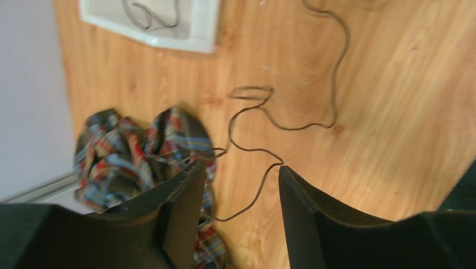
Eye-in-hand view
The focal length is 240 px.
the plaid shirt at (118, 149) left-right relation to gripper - left
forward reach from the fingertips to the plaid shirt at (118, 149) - 0.164 meters
